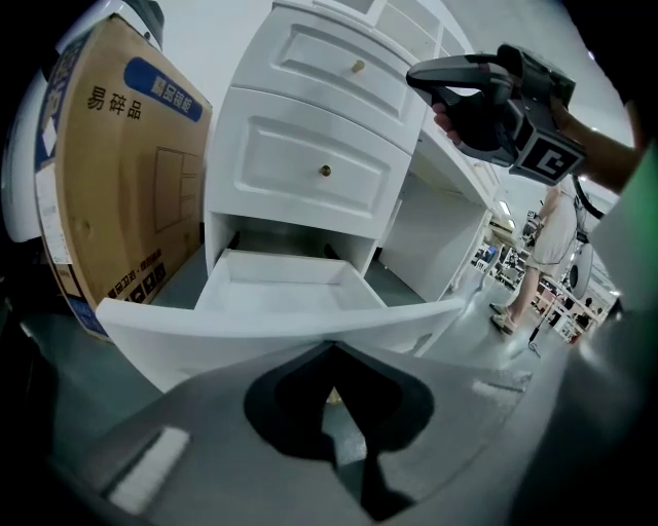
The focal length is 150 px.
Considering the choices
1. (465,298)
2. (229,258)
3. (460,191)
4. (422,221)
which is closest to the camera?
(229,258)

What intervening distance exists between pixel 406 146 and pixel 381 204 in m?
0.15

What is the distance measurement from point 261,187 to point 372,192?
221 mm

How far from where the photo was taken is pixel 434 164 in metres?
0.42

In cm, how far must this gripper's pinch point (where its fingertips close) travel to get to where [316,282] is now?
30.1

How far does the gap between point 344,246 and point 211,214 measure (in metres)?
0.37

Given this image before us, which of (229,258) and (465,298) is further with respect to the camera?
(465,298)

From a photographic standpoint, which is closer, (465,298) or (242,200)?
(242,200)

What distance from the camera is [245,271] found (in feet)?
1.08

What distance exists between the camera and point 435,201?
2.463ft

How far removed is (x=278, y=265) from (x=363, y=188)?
254mm

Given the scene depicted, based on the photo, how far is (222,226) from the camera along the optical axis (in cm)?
30.5

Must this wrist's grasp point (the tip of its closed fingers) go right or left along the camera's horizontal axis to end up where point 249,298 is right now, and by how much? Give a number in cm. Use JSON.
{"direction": "left", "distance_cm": 18.0}

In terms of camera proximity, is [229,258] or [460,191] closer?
[229,258]

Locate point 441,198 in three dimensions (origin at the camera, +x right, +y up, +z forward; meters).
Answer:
(0.620, 0.364, 0.716)

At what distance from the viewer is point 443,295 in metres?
0.99

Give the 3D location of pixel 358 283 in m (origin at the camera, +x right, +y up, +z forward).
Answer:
(0.068, -0.046, 0.365)

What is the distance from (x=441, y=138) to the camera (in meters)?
0.28

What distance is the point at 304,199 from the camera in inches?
10.67

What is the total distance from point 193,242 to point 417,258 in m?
1.21

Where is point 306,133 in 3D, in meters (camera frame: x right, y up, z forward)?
(-0.038, 0.218, 0.211)

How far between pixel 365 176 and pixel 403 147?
117 millimetres

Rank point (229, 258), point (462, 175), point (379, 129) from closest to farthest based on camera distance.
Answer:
point (379, 129), point (229, 258), point (462, 175)

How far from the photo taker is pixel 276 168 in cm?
22.8

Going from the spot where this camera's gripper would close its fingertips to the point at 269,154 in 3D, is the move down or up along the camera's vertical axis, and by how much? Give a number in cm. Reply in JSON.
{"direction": "up", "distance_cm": 23.2}

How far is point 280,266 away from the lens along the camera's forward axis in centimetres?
35.3

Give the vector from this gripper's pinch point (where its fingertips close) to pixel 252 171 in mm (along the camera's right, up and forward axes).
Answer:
(-135, 206, 106)
